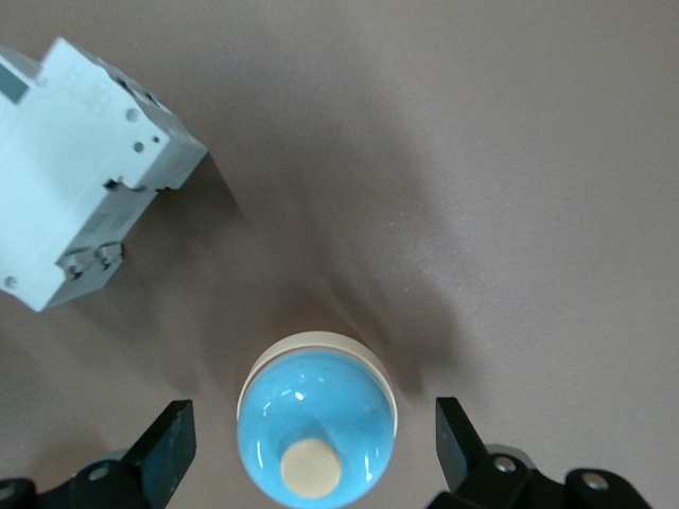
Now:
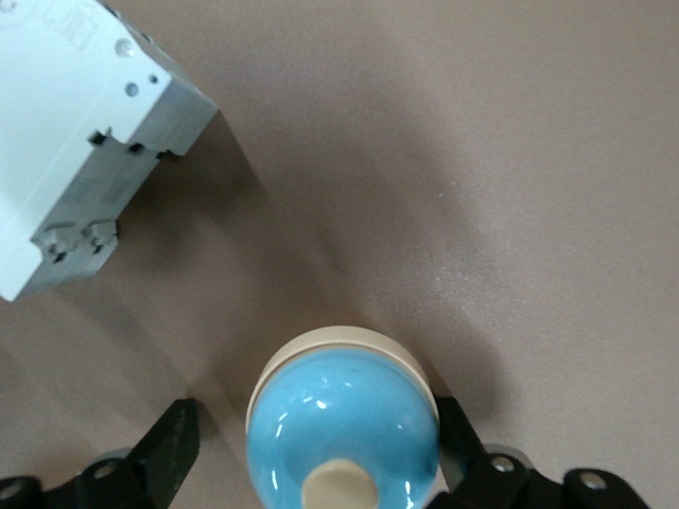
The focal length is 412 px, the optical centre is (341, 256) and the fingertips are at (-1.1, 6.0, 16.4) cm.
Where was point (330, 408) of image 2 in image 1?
[305, 399]
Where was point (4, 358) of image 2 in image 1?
[23, 358]
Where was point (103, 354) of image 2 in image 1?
[109, 354]
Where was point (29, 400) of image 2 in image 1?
[44, 393]
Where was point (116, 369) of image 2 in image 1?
[120, 366]
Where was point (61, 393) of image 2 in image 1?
[71, 388]
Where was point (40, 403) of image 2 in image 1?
[54, 396]
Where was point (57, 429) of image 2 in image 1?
[68, 418]
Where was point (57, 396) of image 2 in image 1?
[69, 389]
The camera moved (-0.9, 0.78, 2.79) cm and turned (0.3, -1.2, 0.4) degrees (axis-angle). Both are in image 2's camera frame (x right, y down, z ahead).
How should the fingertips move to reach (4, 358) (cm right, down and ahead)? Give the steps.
Match in image 1: (23, 358)
Lens distortion: small
Without the rotation = (23, 358) rotated by (-0.3, 1.2, -0.4) degrees = (37, 361)
Parallax in x = 37 - 4 = 33 px
Pixels from centre = 37 - 341 = -304 px
Depth = (focal length * move right - pixels from centre * move ahead) / parallax = (412 * (-0.9) - (-304) * 2.79) / 33 = (-370.8 - (-848.16)) / 33 = 477.36 / 33 = 14.5 cm
Right of the camera ~ -12.0 cm
Down from the camera ~ 3.7 cm
From the fingertips = (right, down, depth) - fingertips = (-12.0, 3.7, 14.5) - (-1.1, 6.0, 16.4) = (-10.9, -2.3, -1.9) cm
Would closing now pinch that exact spot? no
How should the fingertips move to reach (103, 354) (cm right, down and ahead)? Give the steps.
Match in image 1: (109, 354)
Lens distortion: small
Without the rotation = (109, 354) rotated by (-0.3, 1.2, -0.4) degrees = (121, 357)
Parallax in x = 121 - 103 = 18 px
Pixels from centre = 121 - 341 = -220 px
Depth = (focal length * move right - pixels from centre * move ahead) / parallax = (412 * (-0.9) - (-220) * 2.79) / 18 = (-370.8 - (-613.8)) / 18 = 243 / 18 = 13.5 cm
Right of the camera = (x - centre x) * depth / focal length = (103 - 341) * 13.5 / 412 = -7.8 cm
Down from the camera = (y - centre y) * depth / focal length = (354 - 256) * 13.5 / 412 = 3.2 cm
From the fingertips = (right, down, depth) - fingertips = (-7.8, 3.2, 13.5) - (-1.1, 6.0, 16.4) = (-6.7, -2.8, -2.9) cm
Would closing now pinch that exact spot? no
